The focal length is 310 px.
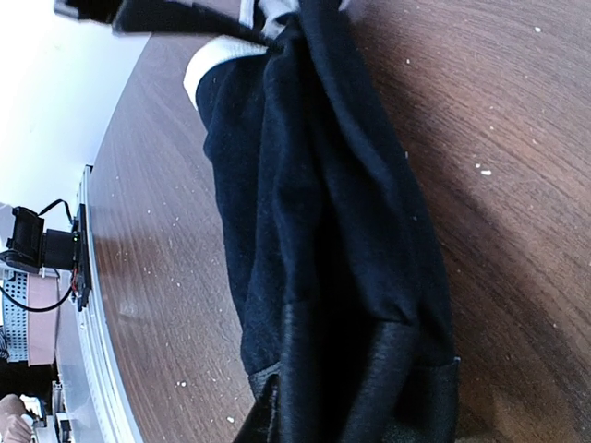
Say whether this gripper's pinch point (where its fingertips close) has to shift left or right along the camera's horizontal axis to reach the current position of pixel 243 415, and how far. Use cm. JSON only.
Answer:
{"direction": "left", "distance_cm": 3.0}

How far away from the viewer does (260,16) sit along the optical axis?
145 millimetres

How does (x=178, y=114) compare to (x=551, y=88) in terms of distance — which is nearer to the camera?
(x=551, y=88)

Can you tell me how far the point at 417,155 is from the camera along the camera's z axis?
10.0cm

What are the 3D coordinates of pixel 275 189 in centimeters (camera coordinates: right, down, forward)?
(-0.8, -1.0, 10.0)

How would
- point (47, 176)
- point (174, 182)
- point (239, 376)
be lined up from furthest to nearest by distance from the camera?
1. point (47, 176)
2. point (174, 182)
3. point (239, 376)

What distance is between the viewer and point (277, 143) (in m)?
0.106

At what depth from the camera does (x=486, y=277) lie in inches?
3.12

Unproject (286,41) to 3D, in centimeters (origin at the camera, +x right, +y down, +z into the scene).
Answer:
(-0.6, -7.7, 12.0)

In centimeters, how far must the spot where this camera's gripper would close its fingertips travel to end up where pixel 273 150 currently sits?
8.0

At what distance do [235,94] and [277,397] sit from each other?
127 mm

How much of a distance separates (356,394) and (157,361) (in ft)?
0.622

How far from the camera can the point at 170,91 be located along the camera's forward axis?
10.49 inches

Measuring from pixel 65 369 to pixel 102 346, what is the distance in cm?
41.3

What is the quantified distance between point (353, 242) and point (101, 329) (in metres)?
0.367

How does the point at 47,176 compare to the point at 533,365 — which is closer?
the point at 533,365

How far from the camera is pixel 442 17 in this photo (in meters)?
0.098

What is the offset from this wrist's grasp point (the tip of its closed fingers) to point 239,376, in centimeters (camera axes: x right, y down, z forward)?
(-3.2, 2.3, 4.8)

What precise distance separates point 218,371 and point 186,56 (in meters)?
0.271

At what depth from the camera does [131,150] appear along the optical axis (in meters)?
0.316

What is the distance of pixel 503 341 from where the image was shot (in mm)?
72

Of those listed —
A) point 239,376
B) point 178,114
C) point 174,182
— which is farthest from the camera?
point 178,114

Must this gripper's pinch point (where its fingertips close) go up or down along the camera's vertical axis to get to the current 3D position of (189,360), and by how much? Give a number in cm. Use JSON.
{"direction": "down", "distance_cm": 3.2}

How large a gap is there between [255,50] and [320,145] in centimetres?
7.4

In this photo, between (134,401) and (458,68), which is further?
(134,401)

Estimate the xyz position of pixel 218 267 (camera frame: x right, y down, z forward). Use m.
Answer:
(-0.044, 0.026, 0.164)

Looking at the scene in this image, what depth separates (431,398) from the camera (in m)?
0.071
